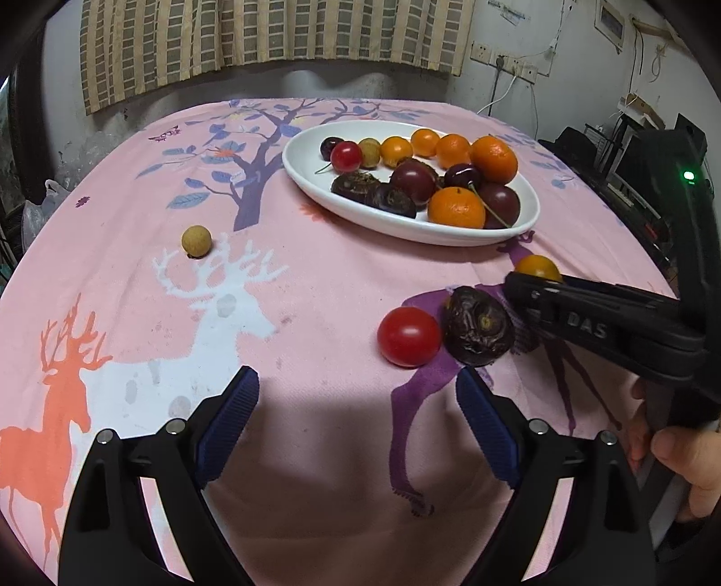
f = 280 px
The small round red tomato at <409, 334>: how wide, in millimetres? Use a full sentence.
The width across the small round red tomato at <409, 334> works out to 31 millimetres.
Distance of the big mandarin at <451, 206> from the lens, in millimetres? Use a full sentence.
The big mandarin at <451, 206> is at a depth of 177 millimetres.
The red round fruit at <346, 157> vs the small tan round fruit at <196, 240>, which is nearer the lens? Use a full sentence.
The nearer to the camera, of the red round fruit at <346, 157> and the small tan round fruit at <196, 240>, is the small tan round fruit.
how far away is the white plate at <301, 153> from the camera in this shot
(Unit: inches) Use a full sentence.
The white plate at <301, 153> sits 9.7 inches from the camera.
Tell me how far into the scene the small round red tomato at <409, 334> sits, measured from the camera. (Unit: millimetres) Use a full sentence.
From the lens, the small round red tomato at <409, 334> is about 123 millimetres away.
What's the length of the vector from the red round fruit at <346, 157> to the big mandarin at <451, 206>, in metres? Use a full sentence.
Measured point to point, the red round fruit at <346, 157> and the big mandarin at <451, 206> are 0.116 metres apart.
